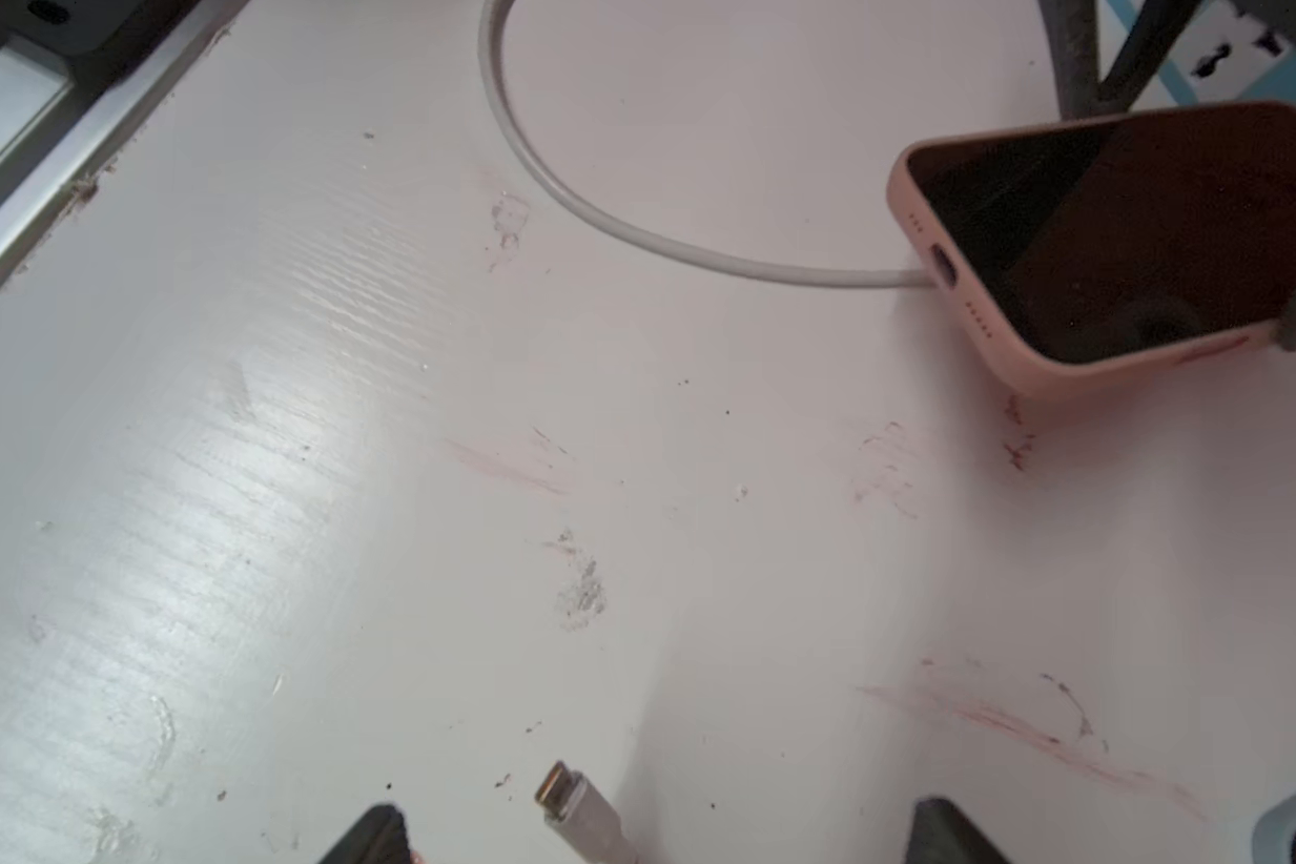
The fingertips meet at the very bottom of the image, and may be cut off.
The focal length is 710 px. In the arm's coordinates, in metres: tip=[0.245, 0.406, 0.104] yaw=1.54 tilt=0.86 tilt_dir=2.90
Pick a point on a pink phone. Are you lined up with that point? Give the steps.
Pink phone: pixel (1114, 241)
Spot straight below the gripper: (589, 807)
Offset right in the image ≈ 0.122 m
Offset up in the image ≈ 0.123 m
Image right, in the arm's axes = (cos(yaw), sin(yaw)) = (cos(1.54), sin(1.54)) = (0.031, 1.000)
Image up, in the arm's axes = (-sin(yaw), cos(yaw)) = (-1.000, 0.031)
Move = offset right × image right + offset up × image up = 0.122 × (0.031, 1.000) + 0.123 × (-1.000, 0.031) = (-0.119, 0.126) m
Goal = tip + move = (0.245, 0.406) + (-0.119, 0.126) = (0.126, 0.532) m
Distance to move = √((-0.119)² + 0.126²) = 0.173 m
Lined up (within 0.02 m)? 0.173 ≥ 0.02, so no
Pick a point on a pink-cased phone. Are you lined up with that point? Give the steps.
Pink-cased phone: pixel (1036, 377)
Spot straight below the gripper: (589, 807)
Offset right in the image ≈ 0.088 m
Offset up in the image ≈ 0.081 m
Image right, in the arm's axes = (cos(yaw), sin(yaw)) = (cos(1.54), sin(1.54)) = (0.031, 1.000)
Image up, in the arm's axes = (-sin(yaw), cos(yaw)) = (-1.000, 0.031)
Move = offset right × image right + offset up × image up = 0.088 × (0.031, 1.000) + 0.081 × (-1.000, 0.031) = (-0.078, 0.091) m
Goal = tip + move = (0.245, 0.406) + (-0.078, 0.091) = (0.167, 0.497) m
Distance to move = √((-0.078)² + 0.091²) = 0.120 m
Lined up (within 0.02 m)? 0.120 ≥ 0.02, so no
